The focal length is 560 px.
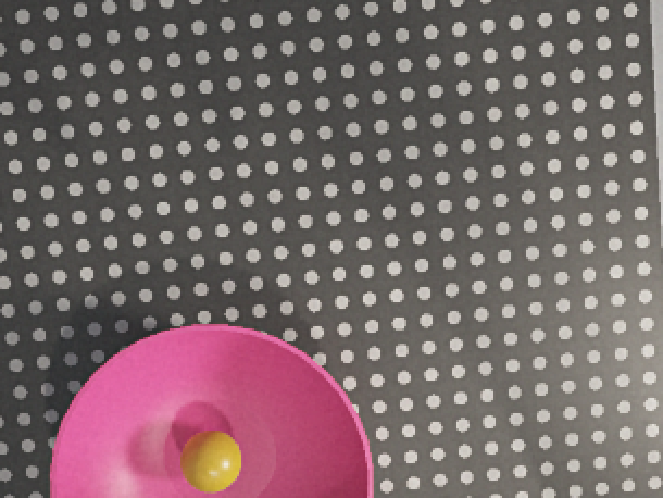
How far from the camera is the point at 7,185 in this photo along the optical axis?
36.0 cm

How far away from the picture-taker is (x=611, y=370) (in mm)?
404

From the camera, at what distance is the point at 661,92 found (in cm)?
144.4

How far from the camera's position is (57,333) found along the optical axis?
358 millimetres

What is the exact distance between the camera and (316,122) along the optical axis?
0.39m

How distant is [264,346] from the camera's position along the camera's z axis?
0.33 meters

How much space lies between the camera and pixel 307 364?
322 millimetres

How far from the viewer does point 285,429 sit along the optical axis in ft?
1.21
